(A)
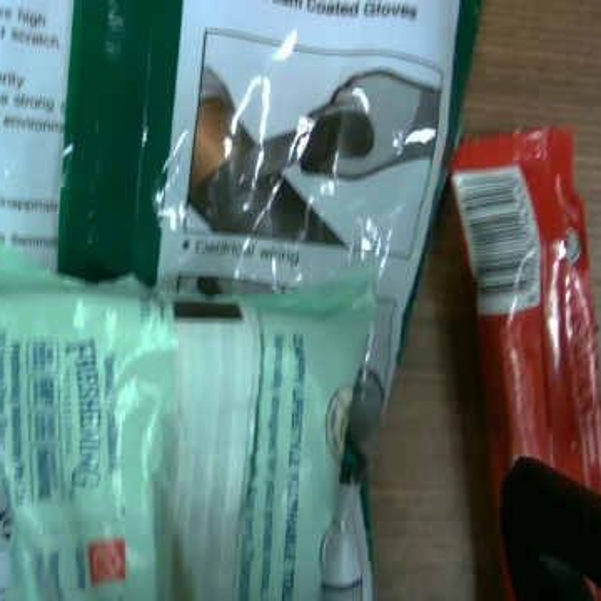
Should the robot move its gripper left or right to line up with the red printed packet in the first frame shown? Right.
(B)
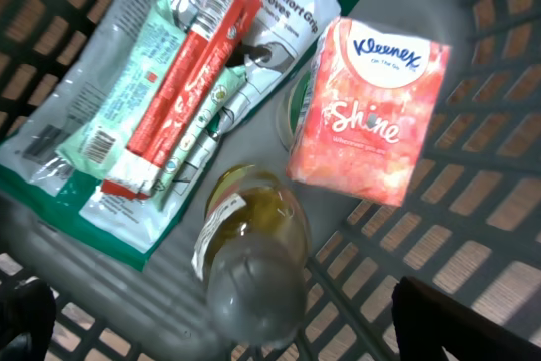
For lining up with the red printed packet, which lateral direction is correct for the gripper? Right.
